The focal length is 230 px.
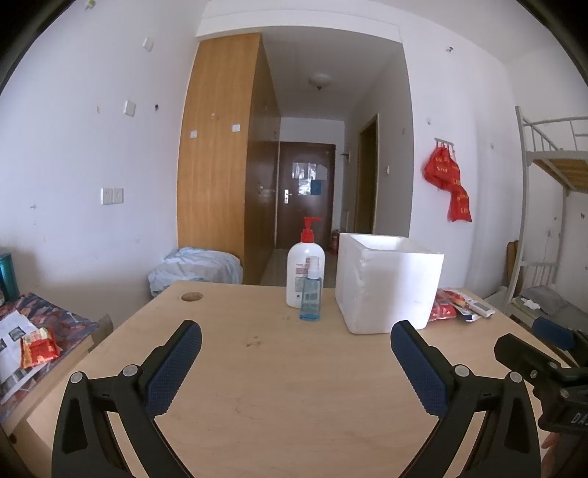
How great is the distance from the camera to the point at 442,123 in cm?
131.3

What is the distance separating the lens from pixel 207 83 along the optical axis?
135.1cm

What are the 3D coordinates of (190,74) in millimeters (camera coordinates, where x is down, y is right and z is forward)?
(-1558, -893, 1310)

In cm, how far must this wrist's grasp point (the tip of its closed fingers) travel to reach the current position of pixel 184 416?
20.6

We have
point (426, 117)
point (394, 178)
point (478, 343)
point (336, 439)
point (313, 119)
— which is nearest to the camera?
point (336, 439)

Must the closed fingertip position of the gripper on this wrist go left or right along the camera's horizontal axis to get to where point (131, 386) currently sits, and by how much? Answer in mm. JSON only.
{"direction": "left", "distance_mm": 56}

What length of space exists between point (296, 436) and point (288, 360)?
13.7cm

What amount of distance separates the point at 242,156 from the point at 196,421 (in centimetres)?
165.3

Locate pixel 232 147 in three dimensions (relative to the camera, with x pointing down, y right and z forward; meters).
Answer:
(-0.810, -0.466, 1.511)

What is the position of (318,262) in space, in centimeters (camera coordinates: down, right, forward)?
(1.3, 4.5, 43.2)

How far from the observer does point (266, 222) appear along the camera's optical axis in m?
2.837

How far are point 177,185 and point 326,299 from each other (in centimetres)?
159.8

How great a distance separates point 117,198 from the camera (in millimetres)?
921

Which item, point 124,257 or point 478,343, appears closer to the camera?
point 478,343

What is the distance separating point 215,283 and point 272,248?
123.07 inches

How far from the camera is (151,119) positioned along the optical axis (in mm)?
1050

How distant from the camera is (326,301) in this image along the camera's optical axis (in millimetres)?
525

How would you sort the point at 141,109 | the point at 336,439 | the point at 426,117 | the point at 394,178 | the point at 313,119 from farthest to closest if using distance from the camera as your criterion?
the point at 313,119
the point at 394,178
the point at 426,117
the point at 141,109
the point at 336,439

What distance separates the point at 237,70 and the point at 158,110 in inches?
28.48

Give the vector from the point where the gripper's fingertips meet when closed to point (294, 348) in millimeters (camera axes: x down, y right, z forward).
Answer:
(116, -1, 219)

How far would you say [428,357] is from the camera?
0.071m

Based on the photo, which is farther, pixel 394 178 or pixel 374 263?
pixel 394 178

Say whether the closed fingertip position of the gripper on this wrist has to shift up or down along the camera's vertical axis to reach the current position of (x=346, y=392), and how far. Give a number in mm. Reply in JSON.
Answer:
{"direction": "down", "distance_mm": 144}

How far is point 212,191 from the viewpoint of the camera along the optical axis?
1594mm

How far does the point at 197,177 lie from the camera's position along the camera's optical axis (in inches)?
61.55

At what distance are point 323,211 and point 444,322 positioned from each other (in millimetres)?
3758
